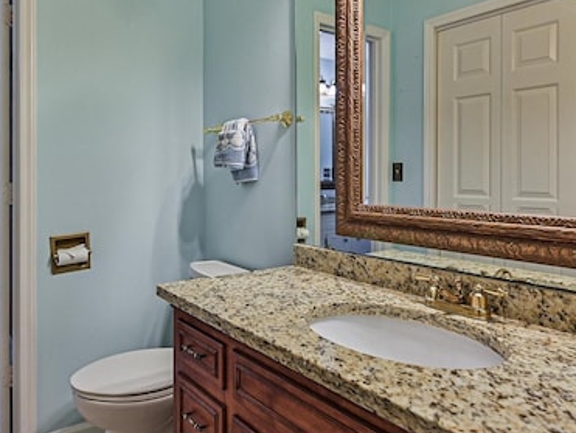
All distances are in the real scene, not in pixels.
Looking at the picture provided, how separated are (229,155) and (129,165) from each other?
53 cm

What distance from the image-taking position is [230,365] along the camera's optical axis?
112 centimetres

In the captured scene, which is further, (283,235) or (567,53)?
(283,235)

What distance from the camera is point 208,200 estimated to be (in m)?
2.25

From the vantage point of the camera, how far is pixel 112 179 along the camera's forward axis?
1988 millimetres

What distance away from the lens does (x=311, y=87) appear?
1.67m

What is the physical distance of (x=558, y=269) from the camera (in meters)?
1.13

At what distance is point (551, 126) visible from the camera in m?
1.12

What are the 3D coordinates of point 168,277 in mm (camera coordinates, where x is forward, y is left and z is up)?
(2207, 607, -299)

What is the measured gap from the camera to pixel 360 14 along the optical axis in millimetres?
1489

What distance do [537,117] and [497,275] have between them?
0.39 metres

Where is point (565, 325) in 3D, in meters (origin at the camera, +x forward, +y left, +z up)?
(1.08, -0.58, -0.23)

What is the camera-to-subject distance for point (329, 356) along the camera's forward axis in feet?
2.92

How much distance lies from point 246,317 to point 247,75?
1.23m

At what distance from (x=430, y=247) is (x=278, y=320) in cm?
51

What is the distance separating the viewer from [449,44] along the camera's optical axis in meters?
1.30

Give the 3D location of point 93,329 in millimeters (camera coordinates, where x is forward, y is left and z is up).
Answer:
(1988, 892, -515)

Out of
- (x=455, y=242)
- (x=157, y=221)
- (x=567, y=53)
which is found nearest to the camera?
(x=567, y=53)

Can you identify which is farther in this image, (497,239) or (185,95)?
(185,95)

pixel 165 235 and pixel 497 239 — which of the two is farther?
pixel 165 235

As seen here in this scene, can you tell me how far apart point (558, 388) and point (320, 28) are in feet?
4.22

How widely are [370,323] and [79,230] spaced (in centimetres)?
133

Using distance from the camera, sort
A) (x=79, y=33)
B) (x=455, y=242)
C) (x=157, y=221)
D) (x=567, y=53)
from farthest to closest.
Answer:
1. (x=157, y=221)
2. (x=79, y=33)
3. (x=455, y=242)
4. (x=567, y=53)
